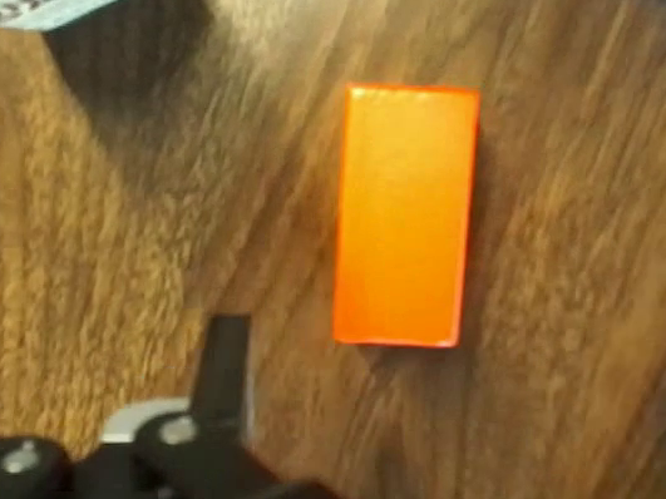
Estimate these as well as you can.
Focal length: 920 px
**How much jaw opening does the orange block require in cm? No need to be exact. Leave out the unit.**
3

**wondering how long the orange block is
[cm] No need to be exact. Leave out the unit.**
6

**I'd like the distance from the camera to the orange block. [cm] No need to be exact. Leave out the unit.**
21

